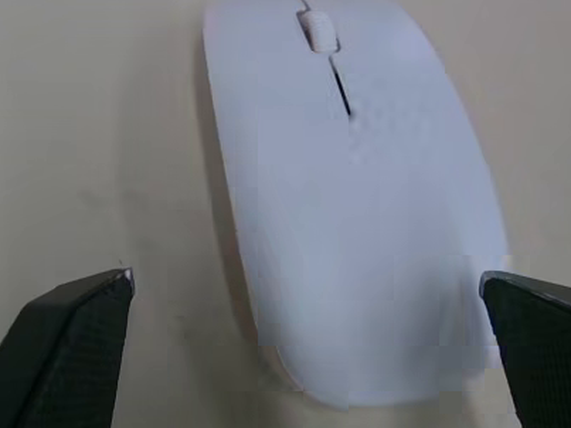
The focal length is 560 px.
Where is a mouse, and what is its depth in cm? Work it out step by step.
Position in the image: (369, 221)
Endpoints: (232, 216), (488, 168)
Size in the image = √((488 - 232)² + (216 - 168)²) = 260 px
Real size ≈ 5.3 cm
Depth = focal length × real size / size in the image = 560 × 5.3 / 260 = 11.4 cm
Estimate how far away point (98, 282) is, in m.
0.09
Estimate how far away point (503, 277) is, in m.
0.09
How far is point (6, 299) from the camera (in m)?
0.11
